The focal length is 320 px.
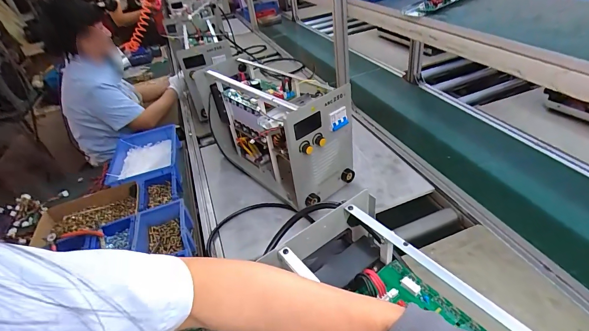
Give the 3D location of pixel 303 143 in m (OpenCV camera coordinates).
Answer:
(0.020, -0.050, 0.730)

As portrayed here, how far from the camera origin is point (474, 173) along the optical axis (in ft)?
2.94

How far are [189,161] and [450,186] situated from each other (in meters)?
0.87

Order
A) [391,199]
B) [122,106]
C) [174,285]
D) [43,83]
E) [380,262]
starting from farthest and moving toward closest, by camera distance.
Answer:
[43,83] > [122,106] > [391,199] > [380,262] > [174,285]

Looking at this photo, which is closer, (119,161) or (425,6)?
(425,6)

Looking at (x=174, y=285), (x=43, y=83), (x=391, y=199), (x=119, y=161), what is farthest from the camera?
(x=43, y=83)

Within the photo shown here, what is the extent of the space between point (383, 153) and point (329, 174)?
0.858 ft

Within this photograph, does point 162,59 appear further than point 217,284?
Yes

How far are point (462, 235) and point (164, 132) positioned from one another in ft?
3.39

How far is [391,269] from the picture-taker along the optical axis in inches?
16.41

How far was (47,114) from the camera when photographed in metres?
1.64

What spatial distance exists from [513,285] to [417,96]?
840 mm

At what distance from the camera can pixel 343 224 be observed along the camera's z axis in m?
0.47

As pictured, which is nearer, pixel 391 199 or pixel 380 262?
pixel 380 262

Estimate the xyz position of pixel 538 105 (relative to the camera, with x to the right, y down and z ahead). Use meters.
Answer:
(0.833, -0.204, 1.087)

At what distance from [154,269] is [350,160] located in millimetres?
659

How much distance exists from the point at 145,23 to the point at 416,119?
78.17 inches

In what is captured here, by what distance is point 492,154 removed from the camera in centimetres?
102.4

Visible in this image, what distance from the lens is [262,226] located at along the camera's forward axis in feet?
2.89

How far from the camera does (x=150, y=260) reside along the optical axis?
30.3cm

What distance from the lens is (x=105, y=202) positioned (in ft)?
3.06

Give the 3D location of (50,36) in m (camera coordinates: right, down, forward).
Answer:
(-0.913, -0.484, 1.188)

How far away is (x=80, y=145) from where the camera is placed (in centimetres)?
134.9
